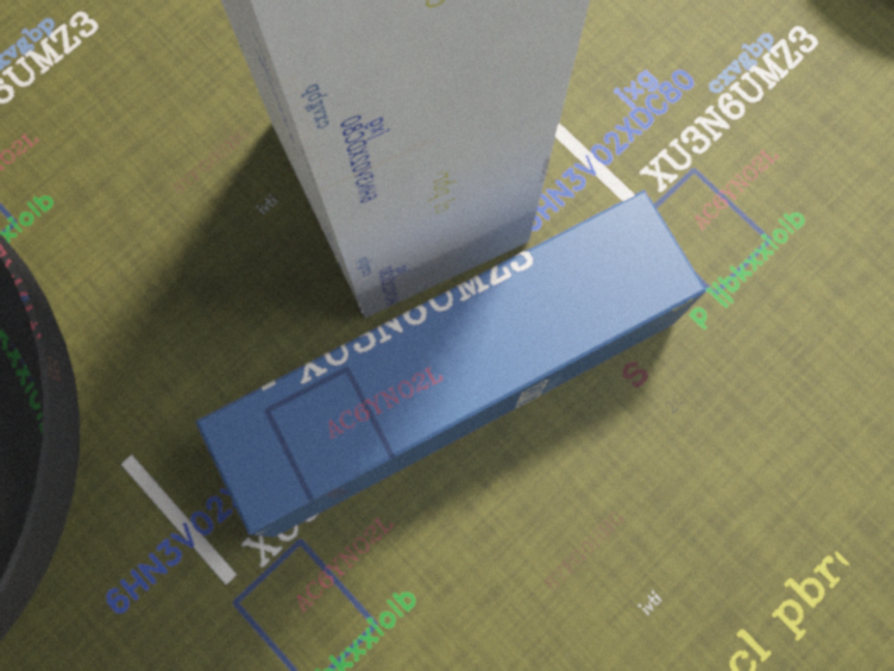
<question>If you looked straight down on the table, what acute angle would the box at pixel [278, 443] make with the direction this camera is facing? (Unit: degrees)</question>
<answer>63</answer>
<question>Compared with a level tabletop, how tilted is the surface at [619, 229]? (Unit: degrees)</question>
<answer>0</answer>
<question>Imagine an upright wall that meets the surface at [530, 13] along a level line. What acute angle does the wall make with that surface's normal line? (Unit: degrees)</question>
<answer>90</answer>
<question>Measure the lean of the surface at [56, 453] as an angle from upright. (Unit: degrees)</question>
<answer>1</answer>
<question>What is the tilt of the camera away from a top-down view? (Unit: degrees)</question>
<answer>13</answer>
